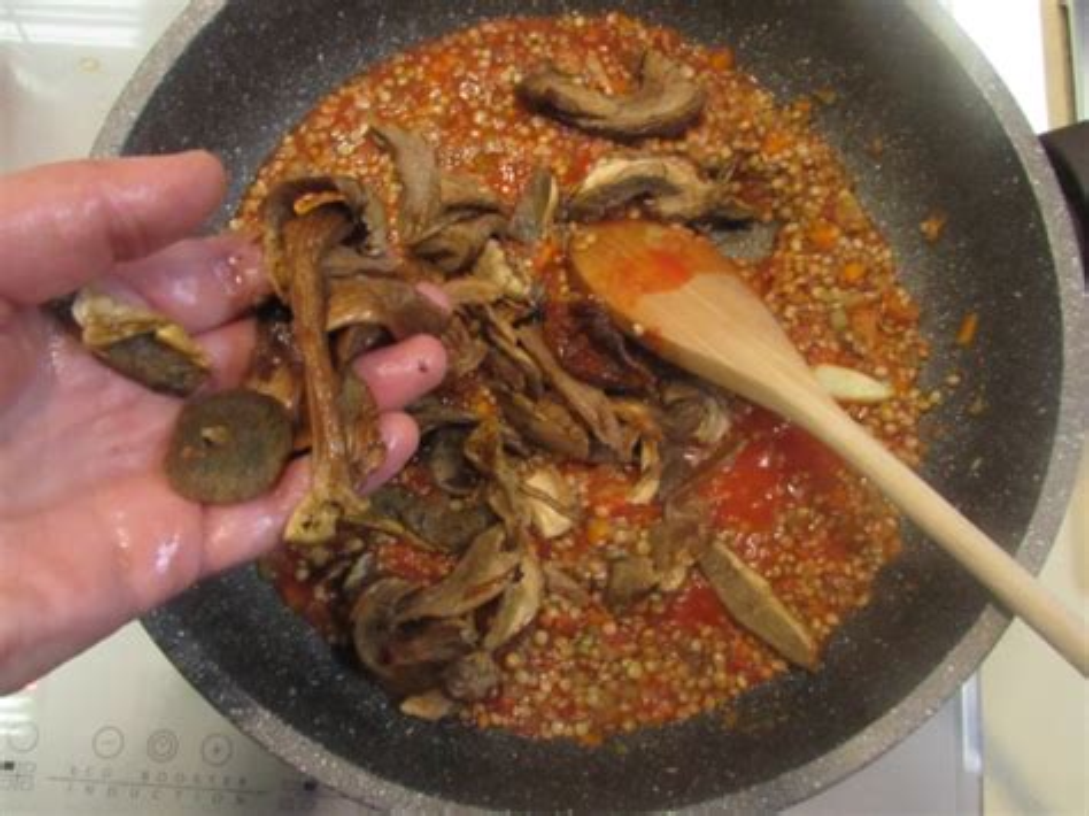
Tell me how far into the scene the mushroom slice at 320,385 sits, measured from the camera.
Somewhere near 40.4cm.
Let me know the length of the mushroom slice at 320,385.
around 7.5cm
